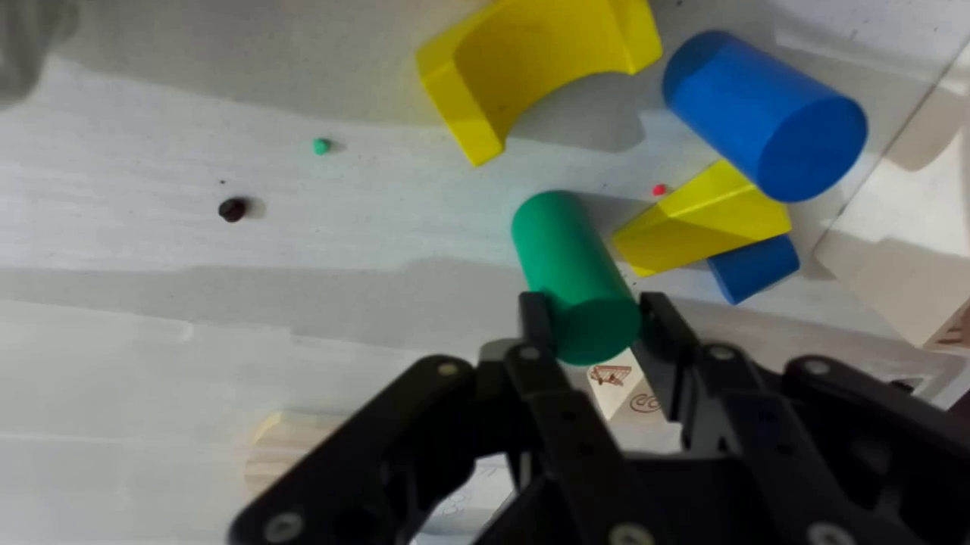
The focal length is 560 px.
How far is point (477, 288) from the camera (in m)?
0.221
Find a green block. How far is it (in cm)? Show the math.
Location: (566, 250)
Opposite edges: (538, 292), (612, 259)
Apparent size = √((612 − 538)² + (292 − 259)²) = 81 px
True size ≈ 2.5 cm
Depth = focal length × true size ÷ apparent size = 560 × 2.5 ÷ 81 = 17.3 cm
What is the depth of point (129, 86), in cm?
15.7
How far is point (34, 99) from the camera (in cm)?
15.5
